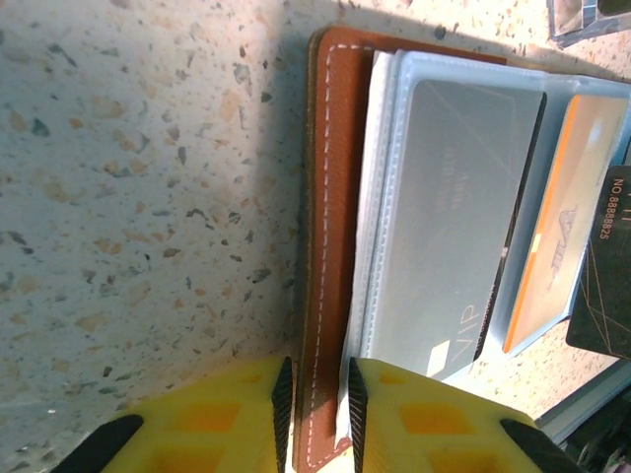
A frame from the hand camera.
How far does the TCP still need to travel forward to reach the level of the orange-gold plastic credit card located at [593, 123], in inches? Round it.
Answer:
Around 2in to go.
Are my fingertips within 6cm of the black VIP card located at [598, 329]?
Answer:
Nope
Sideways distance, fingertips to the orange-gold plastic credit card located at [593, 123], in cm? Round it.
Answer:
Roughly 8cm to the right for the orange-gold plastic credit card located at [593, 123].
